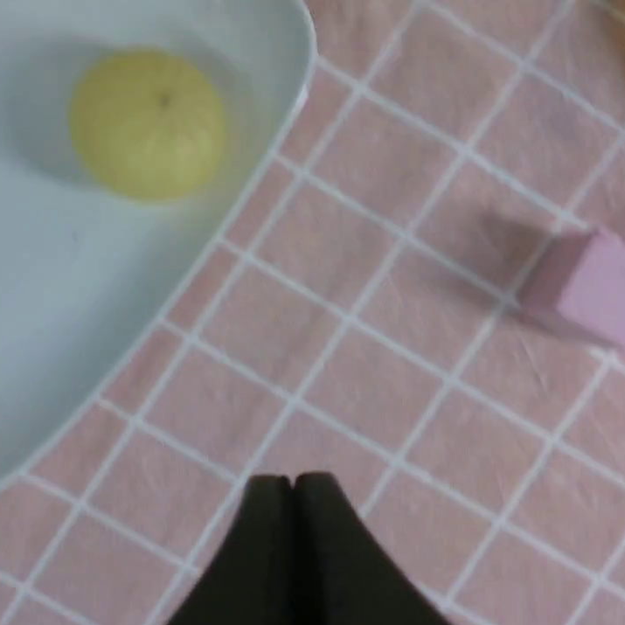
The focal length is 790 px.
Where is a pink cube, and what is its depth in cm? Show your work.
Location: (594, 295)
Edge pixels: (573, 336), (622, 241)
Size in the image = √((622 − 573)² + (336 − 241)²) = 107 px
Physical size ≈ 3.8 cm
Distance from the camera = focal length × physical size / size in the image = 790 × 3.8 / 107 = 28.1 cm
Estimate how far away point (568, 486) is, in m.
0.32
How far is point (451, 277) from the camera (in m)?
0.32
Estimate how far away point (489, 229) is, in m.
0.32
